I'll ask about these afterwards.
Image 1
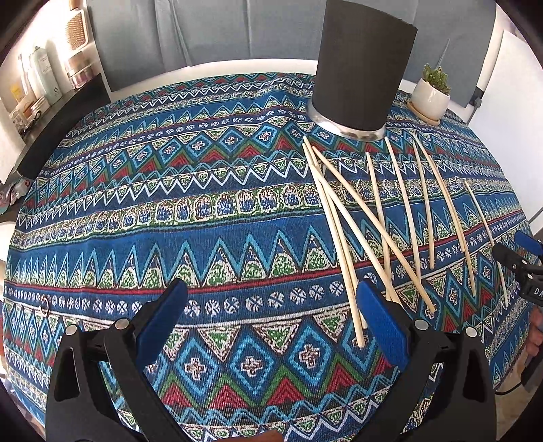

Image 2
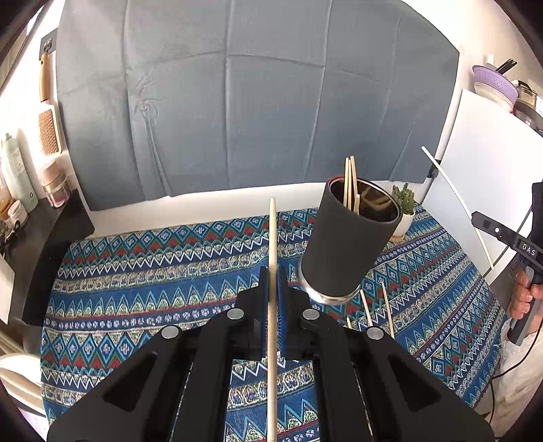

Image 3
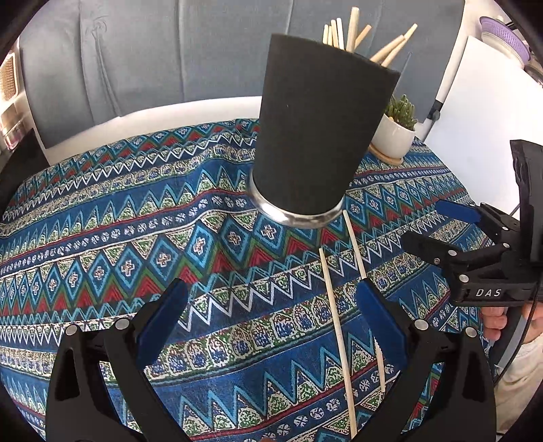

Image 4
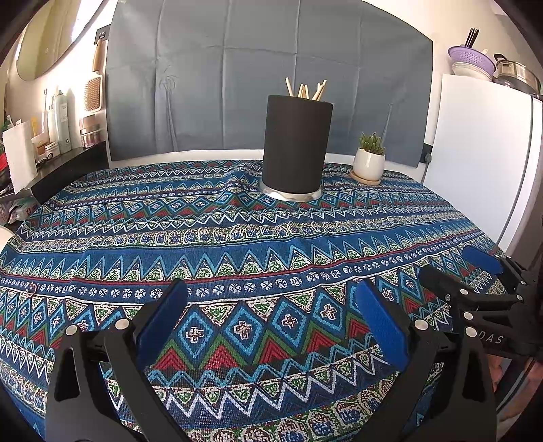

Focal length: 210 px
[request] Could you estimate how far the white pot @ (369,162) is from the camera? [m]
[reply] 0.43 m
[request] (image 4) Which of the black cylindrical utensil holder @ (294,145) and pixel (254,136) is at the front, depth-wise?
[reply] the black cylindrical utensil holder @ (294,145)
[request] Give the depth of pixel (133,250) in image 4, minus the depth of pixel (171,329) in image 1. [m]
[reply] 0.12 m
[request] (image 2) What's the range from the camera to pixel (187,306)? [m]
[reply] 0.27 m
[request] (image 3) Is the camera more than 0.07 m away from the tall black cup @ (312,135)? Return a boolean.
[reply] true
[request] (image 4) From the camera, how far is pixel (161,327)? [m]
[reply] 0.07 m
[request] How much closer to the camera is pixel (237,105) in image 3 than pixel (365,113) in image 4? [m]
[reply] 0.19 m
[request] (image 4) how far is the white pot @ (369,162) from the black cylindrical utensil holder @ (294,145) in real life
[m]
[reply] 0.24 m
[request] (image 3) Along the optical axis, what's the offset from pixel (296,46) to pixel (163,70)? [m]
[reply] 0.17 m
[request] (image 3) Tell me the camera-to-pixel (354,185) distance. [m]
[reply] 0.26 m
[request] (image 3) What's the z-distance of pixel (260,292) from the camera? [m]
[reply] 0.16 m
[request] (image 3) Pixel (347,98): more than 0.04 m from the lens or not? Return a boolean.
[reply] true
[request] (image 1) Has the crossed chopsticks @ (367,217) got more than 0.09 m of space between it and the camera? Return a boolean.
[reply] true
